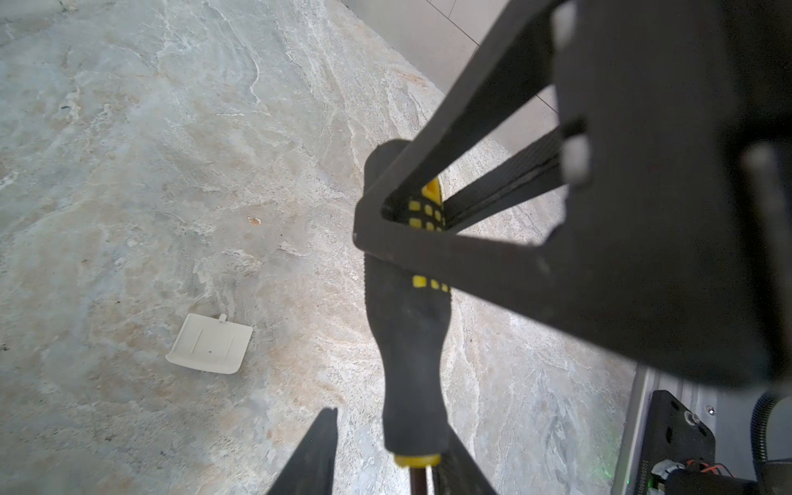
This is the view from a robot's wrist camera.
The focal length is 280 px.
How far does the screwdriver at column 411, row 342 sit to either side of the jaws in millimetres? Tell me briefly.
Estimate: 9mm right.
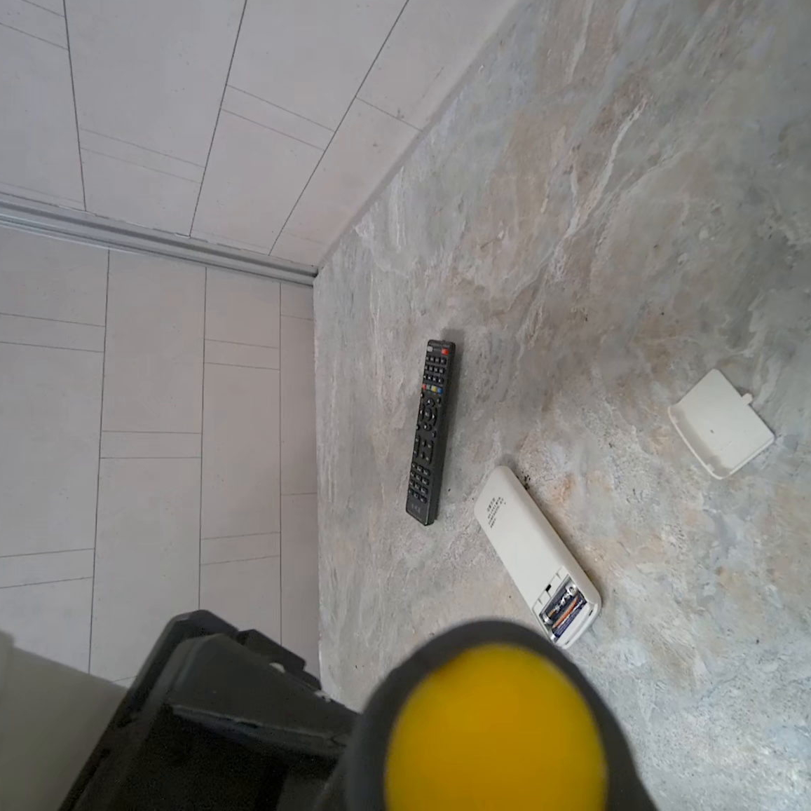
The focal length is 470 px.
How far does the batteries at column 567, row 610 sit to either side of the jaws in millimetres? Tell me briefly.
Estimate: 70mm right.
